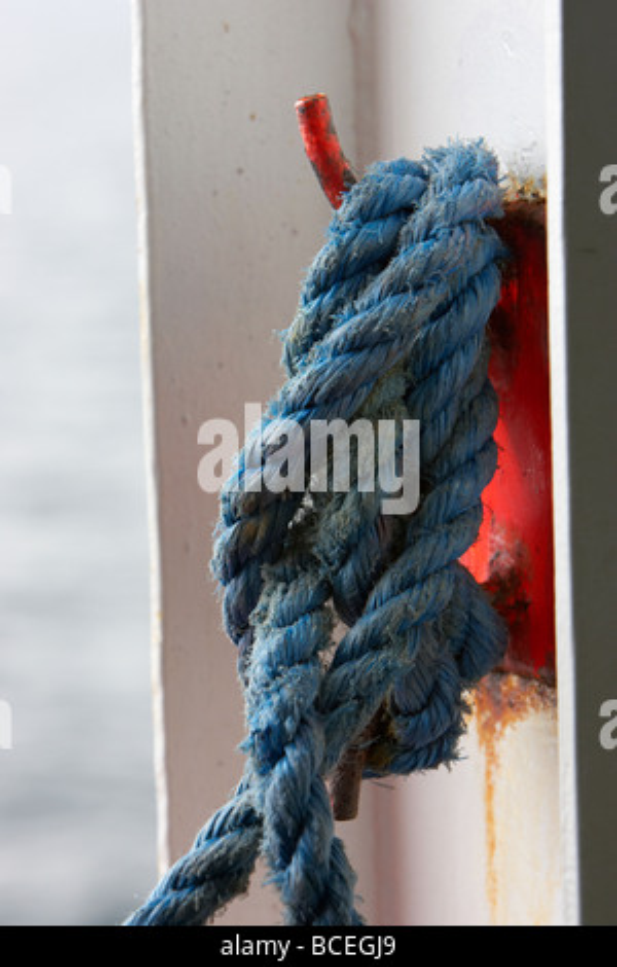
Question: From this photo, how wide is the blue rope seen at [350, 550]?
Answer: 15.2 centimetres

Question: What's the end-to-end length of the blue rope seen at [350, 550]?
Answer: 43.0 centimetres

